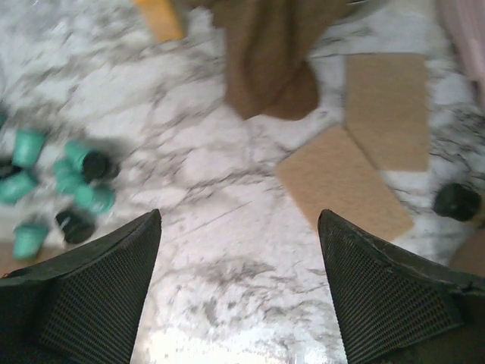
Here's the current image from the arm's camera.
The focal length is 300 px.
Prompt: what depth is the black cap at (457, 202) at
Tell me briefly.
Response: About 0.318 m.

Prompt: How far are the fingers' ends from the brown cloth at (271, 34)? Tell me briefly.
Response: Estimated at 0.213 m.

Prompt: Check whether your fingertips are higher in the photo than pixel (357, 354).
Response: Yes.

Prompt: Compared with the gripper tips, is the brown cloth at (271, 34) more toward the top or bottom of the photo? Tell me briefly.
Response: The brown cloth at (271, 34) is nearer the top of the photo than the gripper tips.

